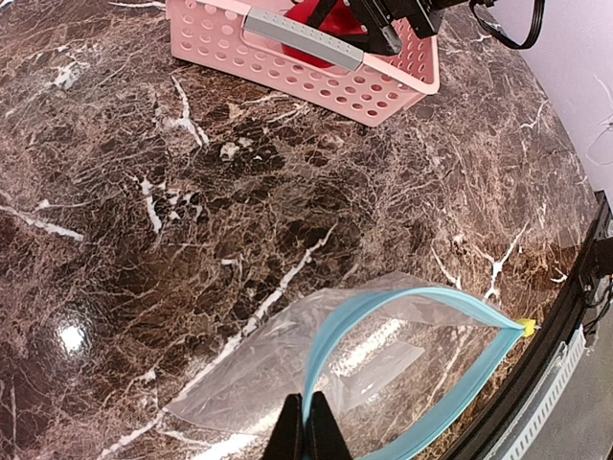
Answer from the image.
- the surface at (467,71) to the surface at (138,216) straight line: 43.3 centimetres
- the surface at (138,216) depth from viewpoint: 20.5 centimetres
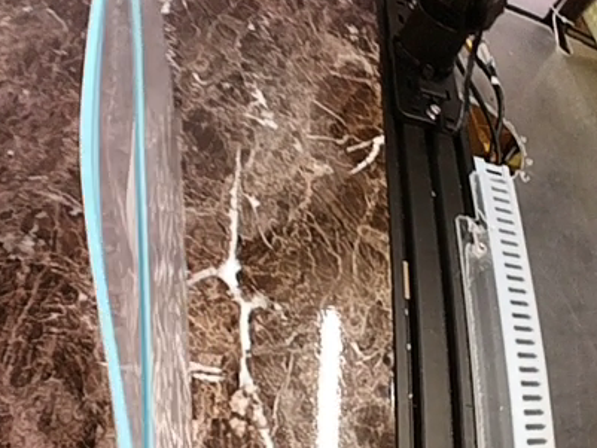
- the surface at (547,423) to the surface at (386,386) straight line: 13.0 centimetres
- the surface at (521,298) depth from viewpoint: 37.1 centimetres
